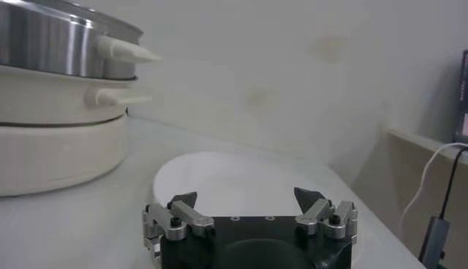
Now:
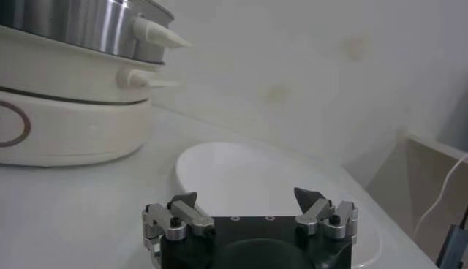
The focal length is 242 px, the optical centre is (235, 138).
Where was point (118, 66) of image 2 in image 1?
[85, 87]
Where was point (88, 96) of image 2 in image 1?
[56, 119]
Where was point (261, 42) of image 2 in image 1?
[238, 49]
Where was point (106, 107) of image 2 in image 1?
[77, 128]
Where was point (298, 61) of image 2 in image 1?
[276, 65]
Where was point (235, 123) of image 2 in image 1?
[218, 131]
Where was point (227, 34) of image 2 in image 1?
[203, 43]
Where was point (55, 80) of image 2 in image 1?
[19, 106]
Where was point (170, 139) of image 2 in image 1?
[150, 153]
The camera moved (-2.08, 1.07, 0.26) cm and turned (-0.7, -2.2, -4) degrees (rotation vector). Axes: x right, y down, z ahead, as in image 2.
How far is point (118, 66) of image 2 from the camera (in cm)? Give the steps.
Same point in image 1: (85, 87)
Lens distortion: small
Corrected for the turn = (85, 87) rotated by (0.7, 2.2, 4) degrees = (101, 75)
Parallax in x = 101 - 118 = -17 px
Pixels from centre = 101 - 235 = -134 px
Depth = (focal length * move right - pixels from centre * move ahead) / parallax = (242 * (-2.08) - (-134) * 0.26) / (-17) = (-503.36 - (-34.84)) / (-17) = -468.52 / (-17) = 27.6 cm
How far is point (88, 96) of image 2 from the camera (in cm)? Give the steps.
Same point in image 1: (56, 119)
Lens distortion: small
Corrected for the turn = (56, 119) rotated by (0.7, 2.2, 4) degrees = (72, 105)
Parallax in x = 72 - 88 = -16 px
Pixels from centre = 72 - 235 = -163 px
Depth = (focal length * move right - pixels from centre * move ahead) / parallax = (242 * (-2.08) - (-163) * 0.26) / (-16) = (-503.36 - (-42.38)) / (-16) = -460.98 / (-16) = 28.8 cm
